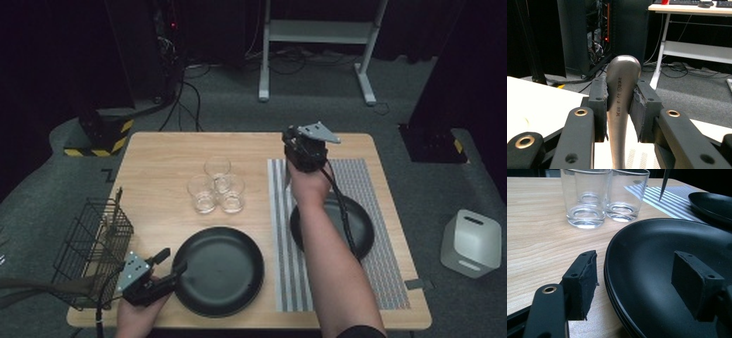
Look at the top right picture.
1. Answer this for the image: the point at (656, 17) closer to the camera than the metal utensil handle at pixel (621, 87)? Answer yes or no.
no
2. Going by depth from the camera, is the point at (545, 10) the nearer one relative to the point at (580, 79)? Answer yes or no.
yes
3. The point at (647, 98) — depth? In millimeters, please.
79
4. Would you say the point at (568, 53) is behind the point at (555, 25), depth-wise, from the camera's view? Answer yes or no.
yes
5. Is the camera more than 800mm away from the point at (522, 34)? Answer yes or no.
yes
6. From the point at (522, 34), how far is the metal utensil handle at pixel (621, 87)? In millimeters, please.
1370
